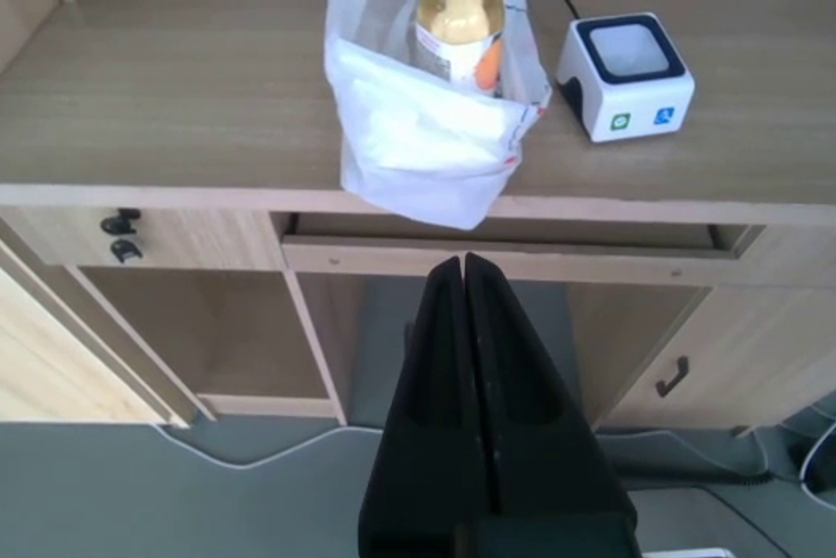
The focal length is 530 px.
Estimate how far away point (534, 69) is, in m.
0.473
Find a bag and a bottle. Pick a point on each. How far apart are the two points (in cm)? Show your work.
Bag: at (430, 157), depth: about 41.9 cm
Bottle: at (459, 31), depth: about 41.3 cm
Offset across the image: about 10.0 cm
Depth offset = 41.9 - 41.3 = 0.6 cm
Distance = sqrt(offset across the image^2 + depth offset^2) = sqrt(10.0^2 + 0.6^2) = 10.0 cm
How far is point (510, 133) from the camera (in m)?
0.409
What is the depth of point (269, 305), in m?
1.165
